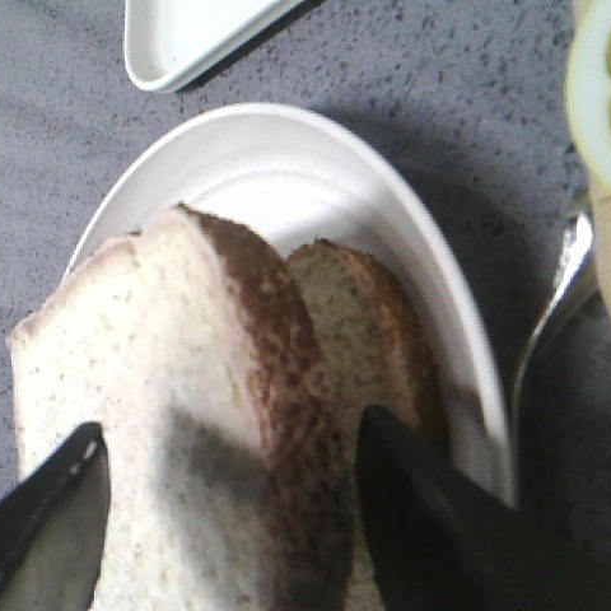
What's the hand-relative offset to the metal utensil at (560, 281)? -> right 0.060 meters / up 0.031 meters / forward 0.014 meters
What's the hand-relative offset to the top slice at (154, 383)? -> left 0.018 meters / up 0.007 meters / forward 0.017 meters
